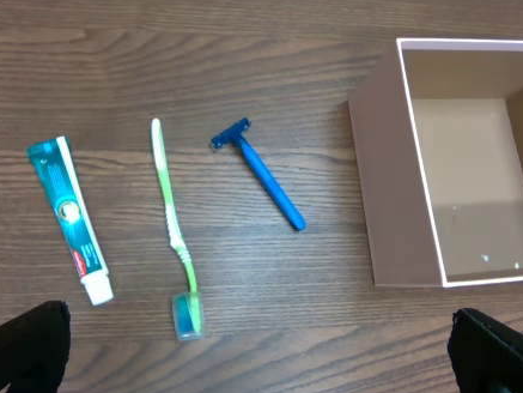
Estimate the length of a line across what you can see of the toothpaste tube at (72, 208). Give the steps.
Real size ≈ 14.6 cm
Edge pixels: (44, 141), (111, 299)
Size in the image = √((111 − 44)² + (299 − 141)²) = 172 px
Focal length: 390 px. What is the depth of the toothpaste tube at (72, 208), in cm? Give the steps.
Depth = focal length × real size ÷ size in the image = 390 × 14.6 ÷ 172 = 33.1 cm
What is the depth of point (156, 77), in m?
0.367
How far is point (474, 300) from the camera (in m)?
0.361
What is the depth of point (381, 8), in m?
0.431
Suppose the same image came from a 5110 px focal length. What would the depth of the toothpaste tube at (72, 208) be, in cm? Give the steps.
Depth = focal length × real size ÷ size in the image = 5110 × 14.6 ÷ 172 = 433.8 cm
